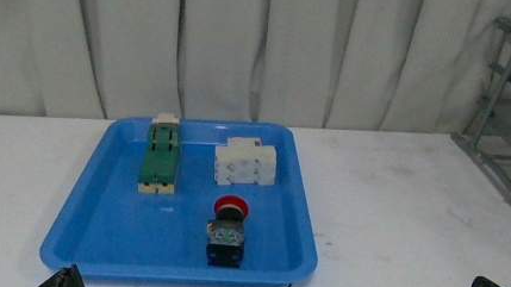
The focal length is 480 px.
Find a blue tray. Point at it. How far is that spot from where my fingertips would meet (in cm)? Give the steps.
Where the fingertips would meet: at (266, 272), depth ≈ 10.2 cm
Blue tray: at (118, 224), depth ≈ 53.0 cm
Ahead = object depth - fingertip depth = 53.0 - 10.2 = 42.8 cm
Right of the fingertips ≈ -12.7 cm
Down from the fingertips ≈ 3.6 cm
Total distance = sqrt(ahead^2 + right^2 + down^2) = sqrt(42.8^2 + (-12.7)^2 + 3.6^2) = 44.8 cm
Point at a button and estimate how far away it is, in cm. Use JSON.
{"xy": [228, 230], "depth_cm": 47.6}
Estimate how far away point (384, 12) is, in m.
0.644
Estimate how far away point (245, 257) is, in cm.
48.9
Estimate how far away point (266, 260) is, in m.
0.487
